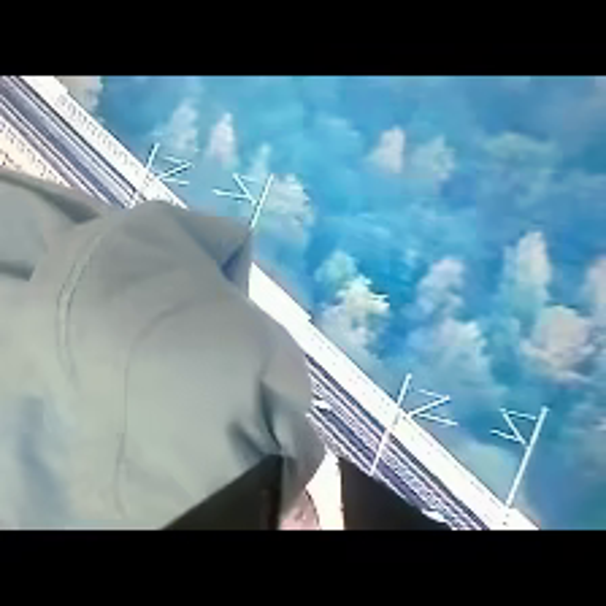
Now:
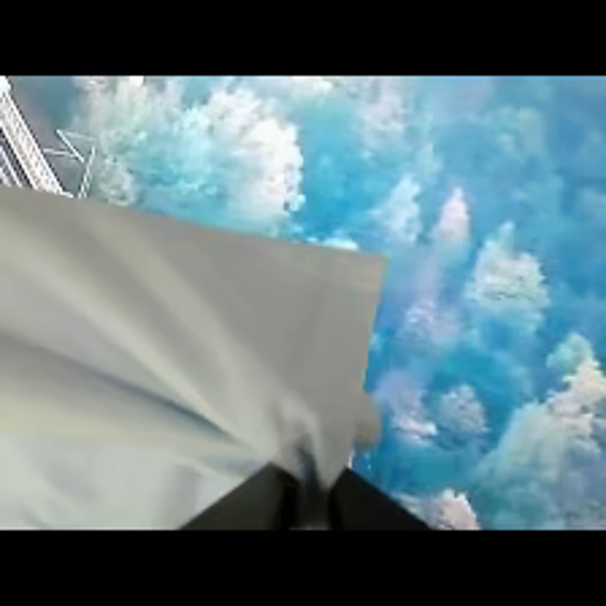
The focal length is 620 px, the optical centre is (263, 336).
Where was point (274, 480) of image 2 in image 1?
on the gripper
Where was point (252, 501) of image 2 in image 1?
on the gripper
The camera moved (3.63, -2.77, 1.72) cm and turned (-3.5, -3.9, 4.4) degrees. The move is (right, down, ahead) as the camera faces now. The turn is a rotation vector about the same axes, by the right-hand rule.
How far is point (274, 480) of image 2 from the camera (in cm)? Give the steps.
Same point in image 1: it moves with the camera, so can't triangulate
Depth by eye ~ 14.3 cm
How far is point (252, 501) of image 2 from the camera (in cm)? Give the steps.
Same point in image 1: it moves with the camera, so can't triangulate
Depth by eye ~ 12.8 cm
